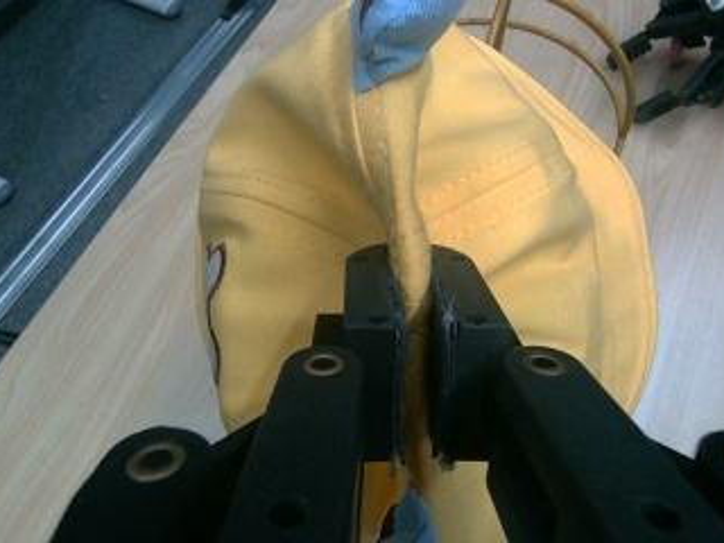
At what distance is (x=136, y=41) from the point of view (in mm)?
1462

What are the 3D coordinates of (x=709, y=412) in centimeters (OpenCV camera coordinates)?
(27.0, 11.0, 38.0)

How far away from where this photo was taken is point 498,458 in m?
0.08

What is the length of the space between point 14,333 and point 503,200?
129.3 centimetres

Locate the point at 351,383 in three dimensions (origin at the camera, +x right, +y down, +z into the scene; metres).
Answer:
(-0.001, 0.016, 0.070)

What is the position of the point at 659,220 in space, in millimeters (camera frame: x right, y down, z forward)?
(272, -47, 448)

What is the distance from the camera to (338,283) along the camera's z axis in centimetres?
13.6

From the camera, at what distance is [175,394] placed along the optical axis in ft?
1.38

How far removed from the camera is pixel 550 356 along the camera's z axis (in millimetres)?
75

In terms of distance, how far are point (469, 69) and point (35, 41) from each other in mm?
1826

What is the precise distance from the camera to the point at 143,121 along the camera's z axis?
1.34 m

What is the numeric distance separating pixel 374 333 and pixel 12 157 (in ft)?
5.25

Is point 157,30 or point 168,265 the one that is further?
point 157,30

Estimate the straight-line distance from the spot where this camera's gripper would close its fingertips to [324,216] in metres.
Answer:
0.04

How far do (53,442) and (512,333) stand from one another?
1.504ft

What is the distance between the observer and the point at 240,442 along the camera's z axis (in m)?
0.07

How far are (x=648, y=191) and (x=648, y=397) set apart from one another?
19.5 cm

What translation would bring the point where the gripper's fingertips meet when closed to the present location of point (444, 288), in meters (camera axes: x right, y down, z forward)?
(0.006, -0.004, -0.023)

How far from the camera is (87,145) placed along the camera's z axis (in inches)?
51.86

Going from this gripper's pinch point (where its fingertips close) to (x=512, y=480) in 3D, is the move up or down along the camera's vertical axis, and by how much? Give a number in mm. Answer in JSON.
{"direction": "down", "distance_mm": 23}

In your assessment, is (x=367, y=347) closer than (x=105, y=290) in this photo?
Yes

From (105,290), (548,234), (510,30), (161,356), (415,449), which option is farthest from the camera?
(510,30)

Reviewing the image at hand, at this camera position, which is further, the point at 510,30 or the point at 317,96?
the point at 510,30

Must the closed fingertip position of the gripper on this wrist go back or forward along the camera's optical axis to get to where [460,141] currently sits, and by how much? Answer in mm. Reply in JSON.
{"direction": "forward", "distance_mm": 21}

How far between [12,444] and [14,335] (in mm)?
854

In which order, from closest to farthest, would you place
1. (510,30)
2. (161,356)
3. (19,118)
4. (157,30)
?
(161,356) → (510,30) → (19,118) → (157,30)

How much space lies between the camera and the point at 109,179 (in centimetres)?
126.6
